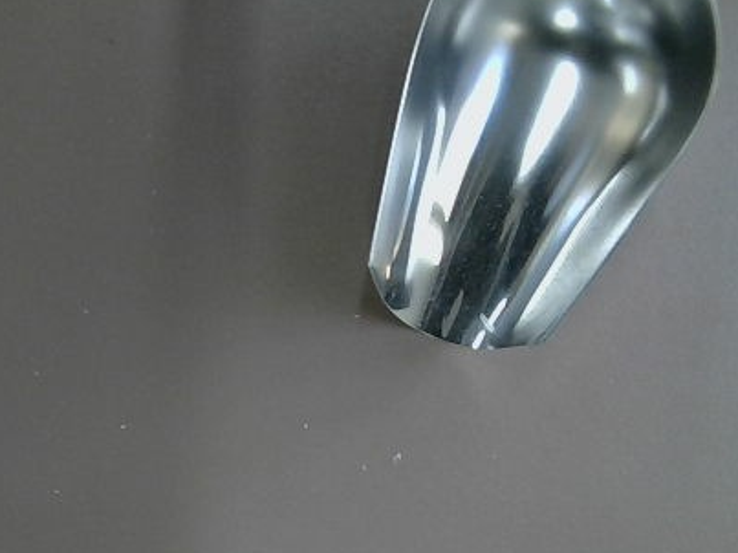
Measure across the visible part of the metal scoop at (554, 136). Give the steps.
Real size ≈ 9.5 cm
Edge pixels: (404, 99), (669, 165)
Apparent size = √((669 - 404)² + (165 - 99)²) = 273 px
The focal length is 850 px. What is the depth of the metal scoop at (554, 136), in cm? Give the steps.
Distance = focal length × real size / apparent size = 850 × 9.5 / 273 = 29.6 cm
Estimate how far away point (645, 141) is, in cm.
29.1
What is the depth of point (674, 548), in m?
0.323
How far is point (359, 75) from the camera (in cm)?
30.9
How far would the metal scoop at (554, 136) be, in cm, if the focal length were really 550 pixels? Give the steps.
Distance = focal length × real size / apparent size = 550 × 9.5 / 273 = 19.1 cm
